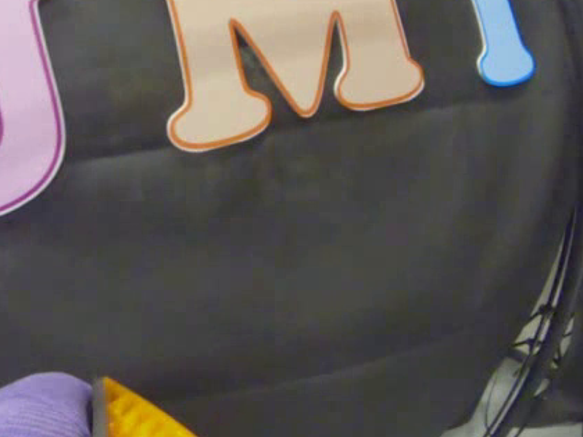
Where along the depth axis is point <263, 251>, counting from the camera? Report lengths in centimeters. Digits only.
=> 49.6
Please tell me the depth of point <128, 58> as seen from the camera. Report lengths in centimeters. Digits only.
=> 37.9
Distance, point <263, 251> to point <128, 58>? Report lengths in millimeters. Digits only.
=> 271
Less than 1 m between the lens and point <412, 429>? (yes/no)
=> Yes
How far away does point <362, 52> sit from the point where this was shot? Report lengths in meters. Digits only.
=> 0.481
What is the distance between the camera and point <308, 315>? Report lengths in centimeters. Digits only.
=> 54.4
